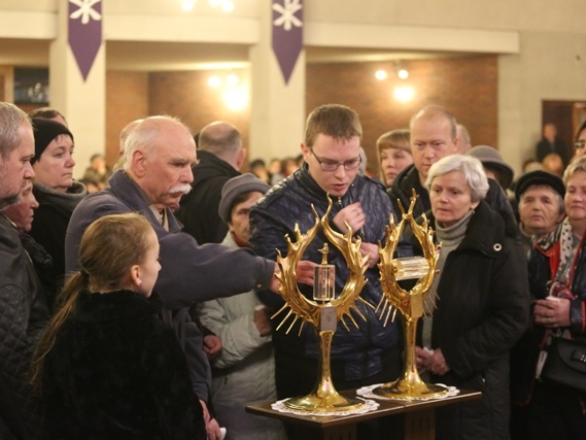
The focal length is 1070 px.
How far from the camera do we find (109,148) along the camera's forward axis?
19.1 metres

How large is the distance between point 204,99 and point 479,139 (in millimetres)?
5161

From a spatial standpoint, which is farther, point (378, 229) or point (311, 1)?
point (311, 1)

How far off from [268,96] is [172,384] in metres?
11.6

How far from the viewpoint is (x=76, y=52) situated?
1345 cm

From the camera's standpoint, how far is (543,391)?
16.1ft

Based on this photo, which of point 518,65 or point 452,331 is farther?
point 518,65

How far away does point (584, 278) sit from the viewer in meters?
4.76

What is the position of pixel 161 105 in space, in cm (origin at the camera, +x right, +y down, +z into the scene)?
(-243, -211, 1974)

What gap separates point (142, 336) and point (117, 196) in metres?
0.71

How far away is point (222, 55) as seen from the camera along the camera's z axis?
53.2 feet

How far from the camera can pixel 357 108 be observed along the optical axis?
1827cm

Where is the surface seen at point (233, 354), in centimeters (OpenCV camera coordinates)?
(-24, 54, 431)

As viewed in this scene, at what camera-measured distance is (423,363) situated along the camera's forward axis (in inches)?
181

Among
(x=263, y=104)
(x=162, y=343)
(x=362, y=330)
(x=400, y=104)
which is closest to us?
(x=162, y=343)

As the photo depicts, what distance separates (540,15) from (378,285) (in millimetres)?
12752

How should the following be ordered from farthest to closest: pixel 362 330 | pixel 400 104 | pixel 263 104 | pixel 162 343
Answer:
pixel 400 104
pixel 263 104
pixel 362 330
pixel 162 343

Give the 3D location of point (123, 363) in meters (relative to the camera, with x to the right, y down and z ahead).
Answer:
(-0.48, 0.40, 3.00)

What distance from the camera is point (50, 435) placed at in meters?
3.09

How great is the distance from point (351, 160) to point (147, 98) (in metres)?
16.3

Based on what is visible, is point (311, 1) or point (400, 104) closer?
point (311, 1)

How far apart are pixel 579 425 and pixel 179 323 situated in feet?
6.85

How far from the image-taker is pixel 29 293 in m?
3.18
